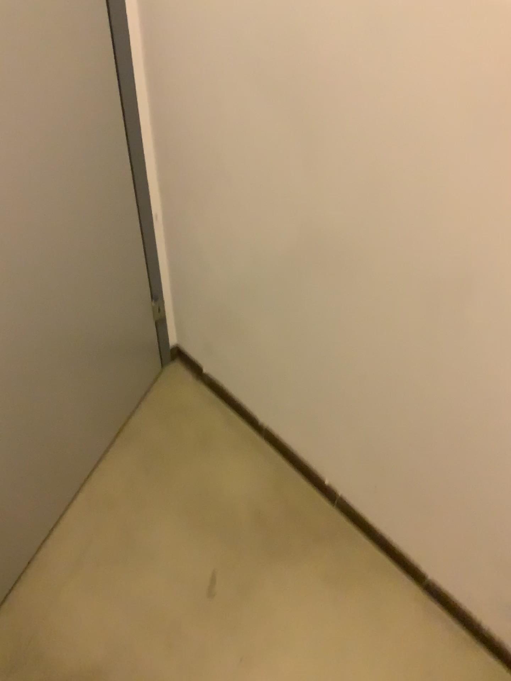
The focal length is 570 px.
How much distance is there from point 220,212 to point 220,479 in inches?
26.3

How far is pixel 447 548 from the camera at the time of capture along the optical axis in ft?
3.64

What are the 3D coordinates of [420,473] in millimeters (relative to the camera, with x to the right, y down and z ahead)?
(311, 263, 1066)

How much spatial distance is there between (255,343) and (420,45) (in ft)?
2.49

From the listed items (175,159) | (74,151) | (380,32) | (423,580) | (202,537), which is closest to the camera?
(380,32)

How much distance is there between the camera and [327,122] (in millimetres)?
807

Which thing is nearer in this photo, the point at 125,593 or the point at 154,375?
the point at 125,593

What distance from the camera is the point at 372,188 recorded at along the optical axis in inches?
31.7

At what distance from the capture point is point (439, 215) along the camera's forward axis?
0.74 m

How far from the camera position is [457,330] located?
813 millimetres

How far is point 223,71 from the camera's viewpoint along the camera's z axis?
919 mm

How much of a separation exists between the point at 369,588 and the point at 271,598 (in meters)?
0.22

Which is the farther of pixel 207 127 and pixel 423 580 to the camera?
pixel 423 580

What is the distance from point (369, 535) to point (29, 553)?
768 mm

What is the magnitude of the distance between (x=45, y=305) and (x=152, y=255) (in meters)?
0.40

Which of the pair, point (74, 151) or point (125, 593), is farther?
point (125, 593)

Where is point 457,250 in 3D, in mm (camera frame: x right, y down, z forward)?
(266, -109, 744)

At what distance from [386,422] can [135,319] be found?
686 mm

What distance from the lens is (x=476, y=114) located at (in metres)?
0.64

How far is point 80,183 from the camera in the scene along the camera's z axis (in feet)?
3.36

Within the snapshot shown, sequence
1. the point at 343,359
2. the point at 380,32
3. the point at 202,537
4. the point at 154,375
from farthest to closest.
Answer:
the point at 154,375
the point at 202,537
the point at 343,359
the point at 380,32

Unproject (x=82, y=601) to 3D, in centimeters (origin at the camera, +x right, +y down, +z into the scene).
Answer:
(-36, 57, 121)

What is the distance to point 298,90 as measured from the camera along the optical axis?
2.68ft
